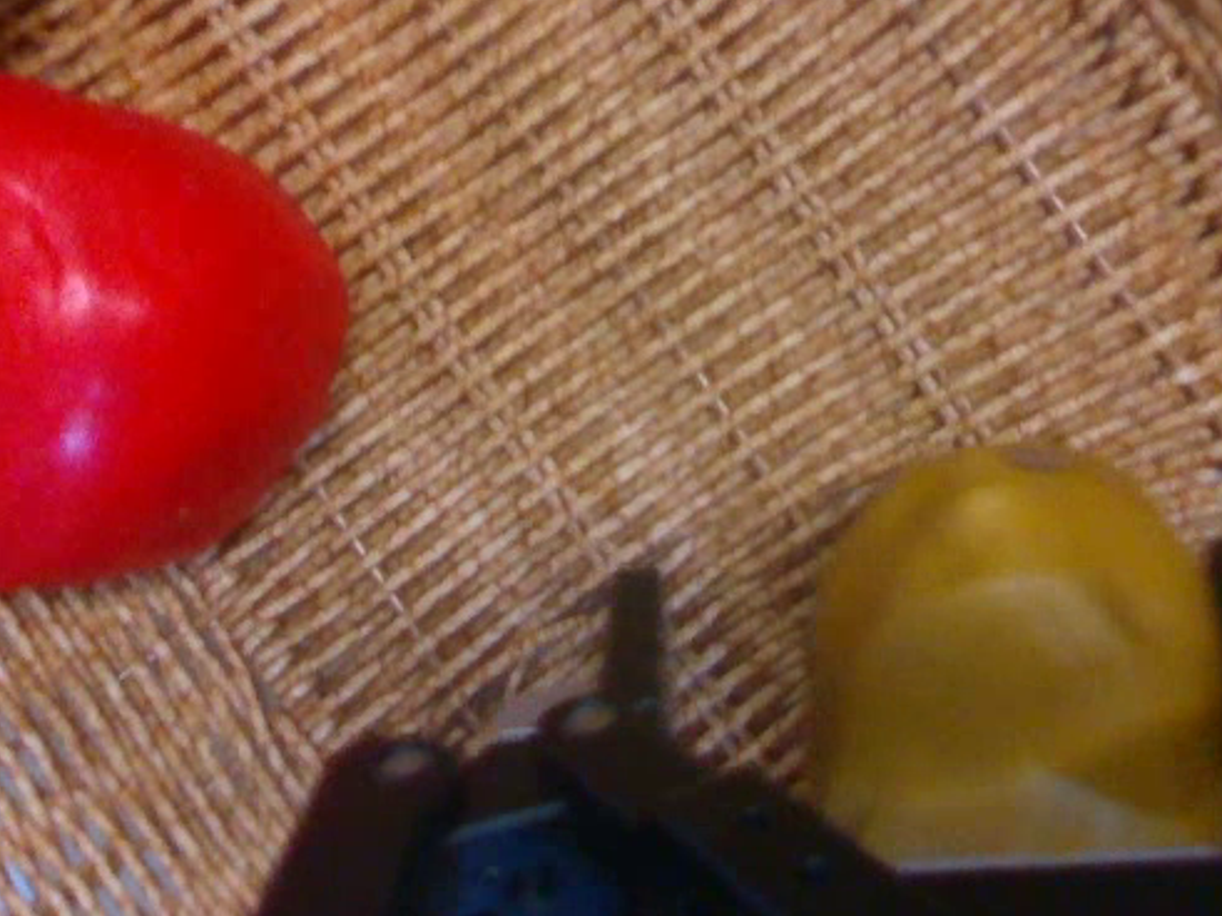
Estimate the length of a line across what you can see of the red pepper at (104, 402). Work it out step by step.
True span: about 6.1 cm
Edges: (104, 105), (104, 576)
Span in the image = 576 - 105 = 471 px
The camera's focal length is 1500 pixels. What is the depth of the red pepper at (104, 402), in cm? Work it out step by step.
Distance = focal length * true span / span in the image = 1500 * 6.1 / 471 = 19.4 cm
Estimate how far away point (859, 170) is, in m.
0.218
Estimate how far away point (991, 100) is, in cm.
21.4
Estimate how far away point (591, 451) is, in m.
0.227
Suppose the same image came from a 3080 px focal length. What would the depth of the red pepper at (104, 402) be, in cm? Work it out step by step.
Distance = focal length * true span / span in the image = 3080 * 6.1 / 471 = 39.9 cm
